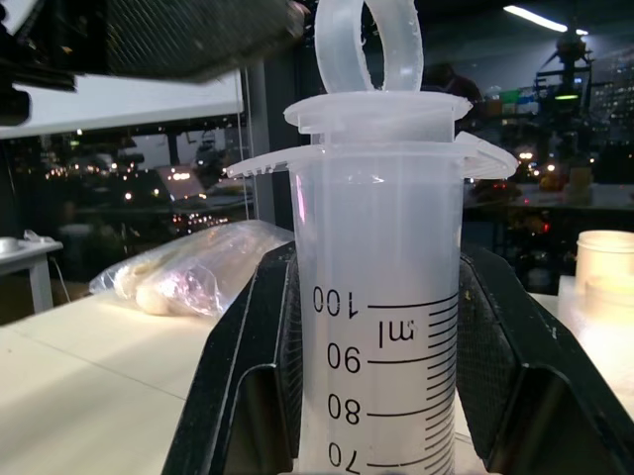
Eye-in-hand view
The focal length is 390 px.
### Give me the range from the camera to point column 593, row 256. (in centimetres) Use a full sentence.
The camera is separated from point column 593, row 256 by 37.8 centimeters.

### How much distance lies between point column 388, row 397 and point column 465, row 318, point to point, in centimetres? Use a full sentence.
Point column 465, row 318 lies at a distance from point column 388, row 397 of about 2.1 centimeters.

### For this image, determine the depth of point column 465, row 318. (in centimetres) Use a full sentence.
Point column 465, row 318 appears at a camera distance of 7.6 centimeters.

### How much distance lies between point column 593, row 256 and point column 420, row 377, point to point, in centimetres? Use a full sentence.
The vector from point column 593, row 256 to point column 420, row 377 has a length of 39.8 centimeters.

